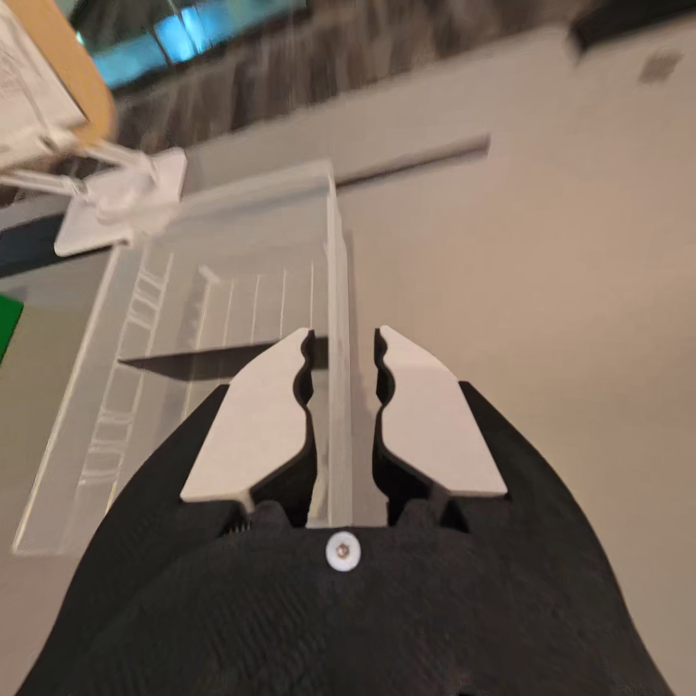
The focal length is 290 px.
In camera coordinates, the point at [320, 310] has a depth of 13 inches.
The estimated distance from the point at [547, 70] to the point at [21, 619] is 32 inches.
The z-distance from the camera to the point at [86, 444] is 9 inches.
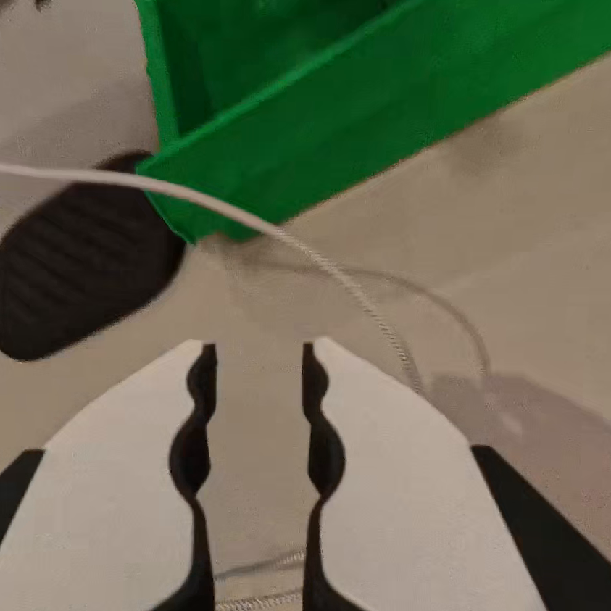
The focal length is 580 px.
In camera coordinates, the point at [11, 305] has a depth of 17 inches.
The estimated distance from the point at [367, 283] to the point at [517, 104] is 5 inches.
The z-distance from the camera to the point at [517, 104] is 13 inches.
